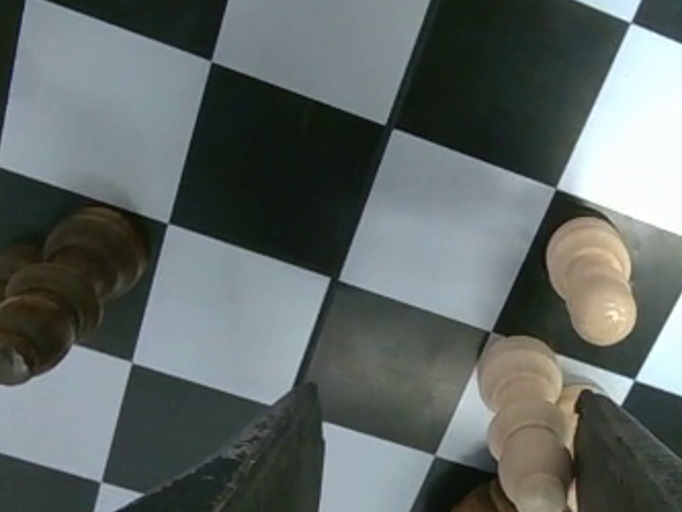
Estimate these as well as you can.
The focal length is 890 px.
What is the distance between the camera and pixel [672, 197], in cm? Approximately 15.8 centimetres.
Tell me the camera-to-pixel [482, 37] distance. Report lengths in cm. Approximately 15.1 centimetres.
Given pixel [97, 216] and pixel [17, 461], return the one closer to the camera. Pixel [97, 216].
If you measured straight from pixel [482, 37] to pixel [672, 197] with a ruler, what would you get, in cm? Approximately 4.6 centimetres.
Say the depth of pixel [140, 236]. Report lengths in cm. Approximately 17.1 centimetres.
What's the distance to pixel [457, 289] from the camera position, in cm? Approximately 17.0 centimetres.
